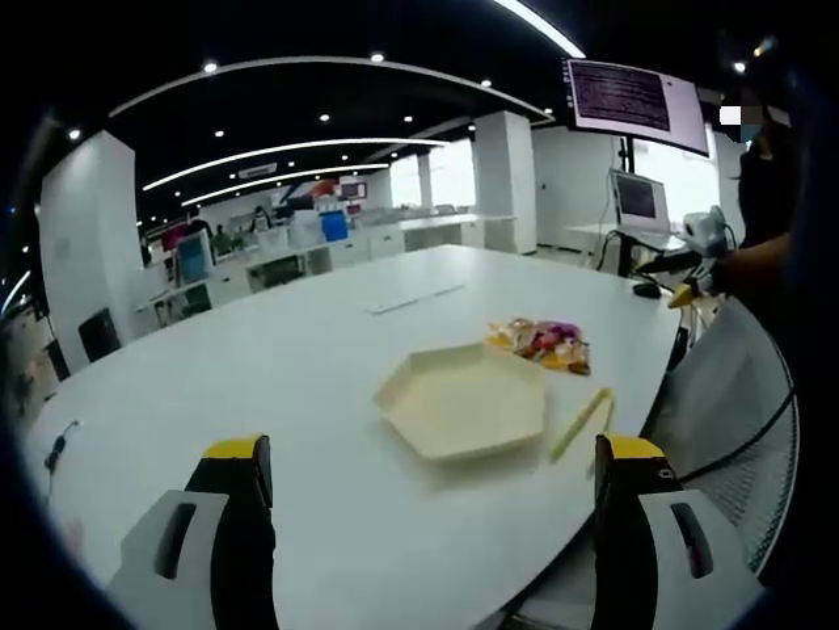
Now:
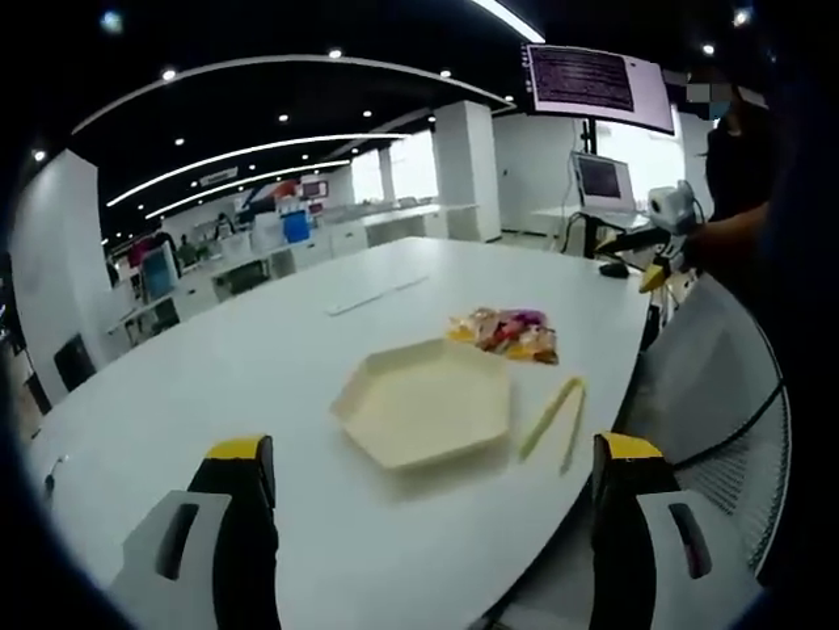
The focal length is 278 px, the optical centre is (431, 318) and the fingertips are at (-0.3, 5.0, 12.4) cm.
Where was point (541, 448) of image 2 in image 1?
[571, 452]
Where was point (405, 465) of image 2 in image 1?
[445, 457]
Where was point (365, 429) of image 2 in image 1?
[405, 421]
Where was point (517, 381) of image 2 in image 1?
[552, 388]
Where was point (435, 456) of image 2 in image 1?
[473, 450]
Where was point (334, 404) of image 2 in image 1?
[377, 396]
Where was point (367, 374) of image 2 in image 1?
[410, 371]
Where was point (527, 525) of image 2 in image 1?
[553, 522]
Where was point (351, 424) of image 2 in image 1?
[393, 415]
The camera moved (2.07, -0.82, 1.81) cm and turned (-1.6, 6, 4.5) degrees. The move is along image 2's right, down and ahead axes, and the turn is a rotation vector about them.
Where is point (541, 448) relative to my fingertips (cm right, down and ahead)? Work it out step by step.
Match in image 1: (571, 452)
Lens distortion: too large to triangulate
Estimated depth ~ 24.9 cm
Right of the camera ~ 11.4 cm
Down from the camera ~ 13.4 cm
From the fingertips = (right, down, depth) - fingertips = (11.4, 13.4, 24.9) - (-0.3, 5.0, 12.4) = (11.7, 8.4, 12.5) cm
Would closing now pinch that exact spot? no
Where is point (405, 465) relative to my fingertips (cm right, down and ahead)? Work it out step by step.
Match in image 1: (445, 457)
Lens distortion: too large to triangulate
Estimated depth ~ 22.2 cm
Right of the camera ~ -2.3 cm
Down from the camera ~ 13.0 cm
From the fingertips = (right, down, depth) - fingertips = (-2.3, 13.0, 22.2) - (-0.3, 5.0, 12.4) = (-2.0, 8.0, 9.8) cm
Would closing now pinch that exact spot? no
